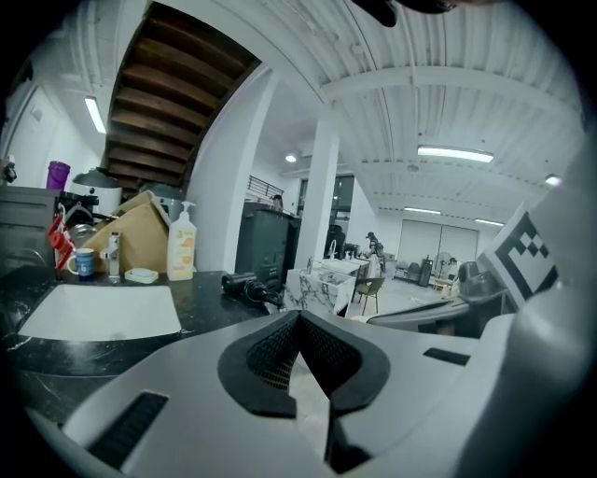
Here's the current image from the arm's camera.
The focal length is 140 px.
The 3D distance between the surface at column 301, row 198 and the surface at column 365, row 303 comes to 6.17 m.
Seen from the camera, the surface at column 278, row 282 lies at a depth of 1.49 m.
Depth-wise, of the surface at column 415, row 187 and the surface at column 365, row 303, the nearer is the surface at column 365, row 303.
